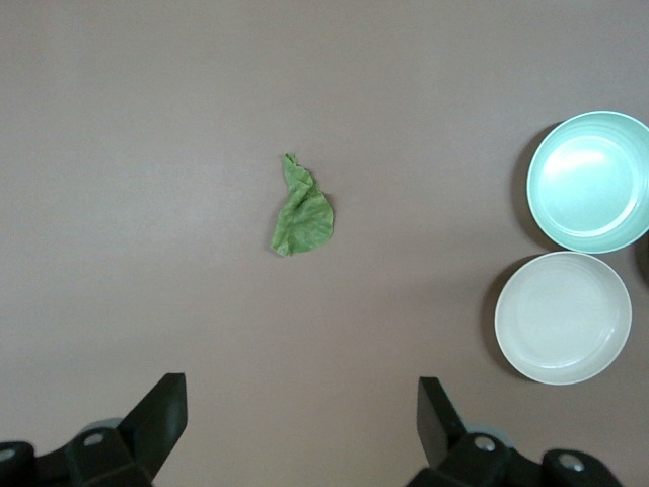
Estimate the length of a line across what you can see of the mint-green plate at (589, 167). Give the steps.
Actual size ≈ 19.7 cm
Opposite edges: (588, 113), (588, 253)
Apparent size = 253 − 113 = 140 px
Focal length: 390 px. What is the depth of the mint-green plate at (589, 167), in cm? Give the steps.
Depth = focal length × actual size / apparent size = 390 × 19.7 / 140 = 54.9 cm
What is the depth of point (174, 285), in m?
0.59
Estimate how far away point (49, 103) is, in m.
0.56
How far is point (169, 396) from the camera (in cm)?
13.5
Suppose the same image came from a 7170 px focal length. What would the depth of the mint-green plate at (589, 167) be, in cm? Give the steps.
Depth = focal length × actual size / apparent size = 7170 × 19.7 / 140 = 1008.9 cm
